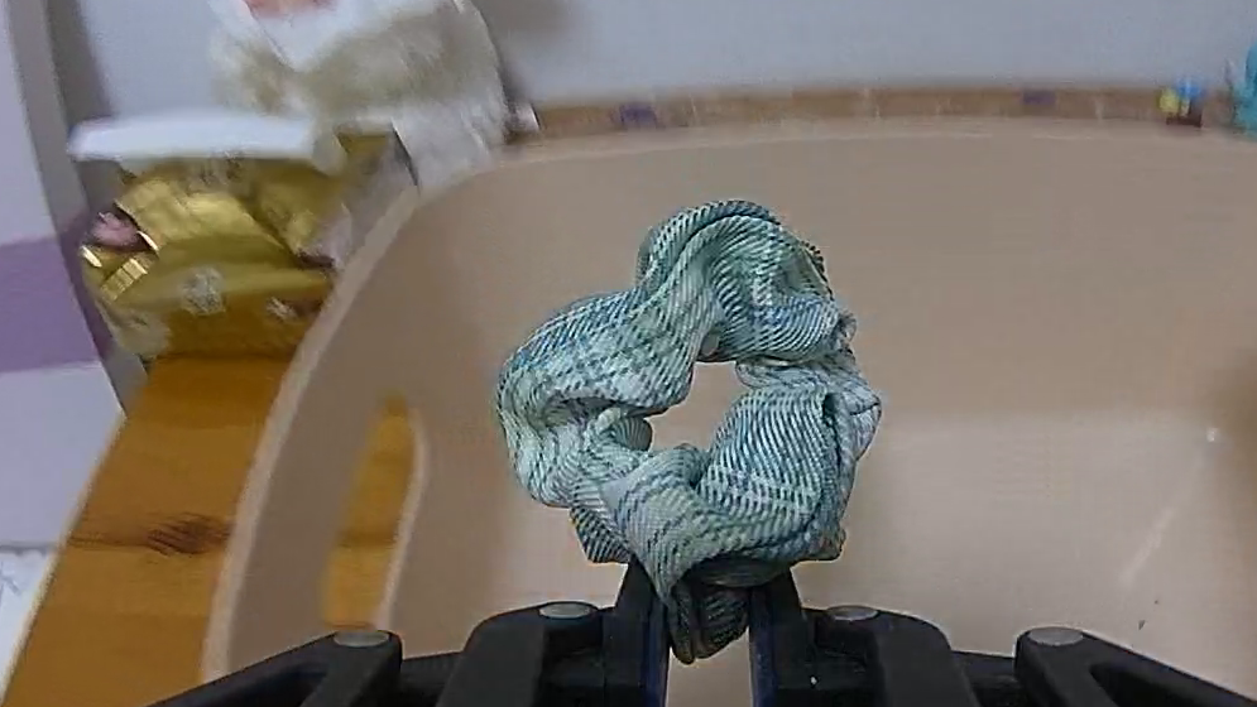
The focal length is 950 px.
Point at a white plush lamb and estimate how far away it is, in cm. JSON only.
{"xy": [340, 17], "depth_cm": 39.6}
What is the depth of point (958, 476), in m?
0.316
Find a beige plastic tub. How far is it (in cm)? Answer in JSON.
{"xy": [1119, 342], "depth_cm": 31.0}
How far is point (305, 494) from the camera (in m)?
0.183
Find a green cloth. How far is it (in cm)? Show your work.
Pixel: (725, 285)
Edges: (578, 533), (844, 309)
Apparent size = √((844 − 578)² + (533 − 309)²) = 348 px
Physical size ≈ 5.5 cm
Depth = focal length × physical size / apparent size = 950 × 5.5 / 348 = 15.0 cm
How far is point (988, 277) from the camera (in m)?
0.296
